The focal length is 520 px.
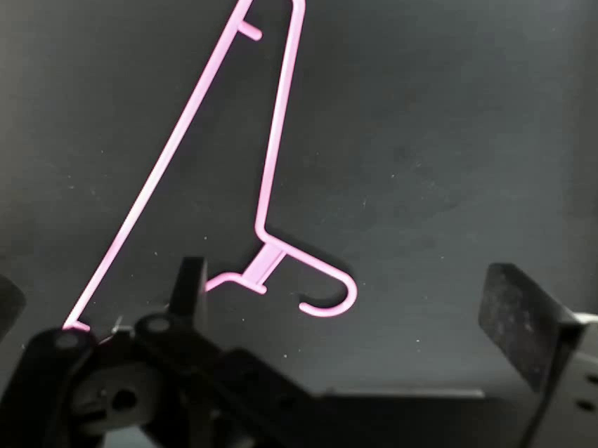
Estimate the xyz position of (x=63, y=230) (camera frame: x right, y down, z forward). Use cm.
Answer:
(-19.1, 0.5, 40.3)

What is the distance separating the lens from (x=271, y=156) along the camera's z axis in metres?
0.370

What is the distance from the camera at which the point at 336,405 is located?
87 millimetres

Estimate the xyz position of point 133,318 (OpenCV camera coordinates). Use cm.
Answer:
(-15.1, 8.7, 46.0)

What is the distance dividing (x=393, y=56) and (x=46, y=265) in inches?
12.71

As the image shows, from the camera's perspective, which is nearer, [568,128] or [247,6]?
[247,6]

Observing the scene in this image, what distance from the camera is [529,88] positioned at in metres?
0.346

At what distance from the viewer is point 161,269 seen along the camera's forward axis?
0.428m

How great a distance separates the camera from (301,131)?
0.359m

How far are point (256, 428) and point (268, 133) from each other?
0.294 m

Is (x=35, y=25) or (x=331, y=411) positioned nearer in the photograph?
(x=331, y=411)

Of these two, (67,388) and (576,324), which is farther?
(576,324)

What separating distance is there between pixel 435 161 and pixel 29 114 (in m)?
0.288

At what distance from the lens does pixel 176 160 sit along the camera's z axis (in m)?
0.369

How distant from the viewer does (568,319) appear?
0.134m

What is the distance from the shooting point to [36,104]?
1.124 feet

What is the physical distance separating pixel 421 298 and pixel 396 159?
0.451ft
